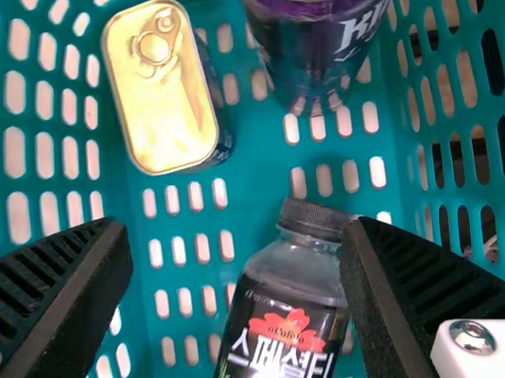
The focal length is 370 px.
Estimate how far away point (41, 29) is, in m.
0.21
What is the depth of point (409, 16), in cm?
20.5
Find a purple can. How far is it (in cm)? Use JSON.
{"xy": [314, 44], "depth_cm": 12.7}
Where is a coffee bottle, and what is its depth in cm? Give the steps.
Location: (276, 352)
Edge pixels: (231, 307), (344, 336)
Span in the image = sqrt((344 - 231)**2 + (336 - 307)**2) = 117 px
True span ~ 6.2 cm
Distance = focal length * true span / span in the image = 370 * 6.2 / 117 = 19.6 cm
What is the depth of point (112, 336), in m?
0.24
